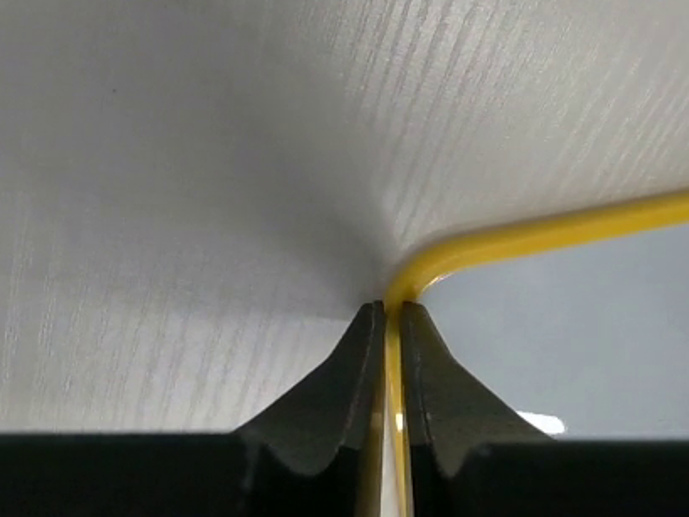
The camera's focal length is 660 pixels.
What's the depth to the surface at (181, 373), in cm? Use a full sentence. The z-distance from the camera to the surface at (181, 373) is 15.2 cm.
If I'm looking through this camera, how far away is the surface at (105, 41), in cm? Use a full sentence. The surface at (105, 41) has a depth from the camera of 11.2 cm.
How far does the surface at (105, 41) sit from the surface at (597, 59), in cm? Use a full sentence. The surface at (597, 59) and the surface at (105, 41) are 9.1 cm apart.
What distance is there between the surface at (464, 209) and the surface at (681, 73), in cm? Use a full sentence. Measured point to point, the surface at (464, 209) and the surface at (681, 73) are 5.4 cm apart.
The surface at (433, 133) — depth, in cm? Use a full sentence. From the lens, the surface at (433, 133) is about 13.0 cm away.
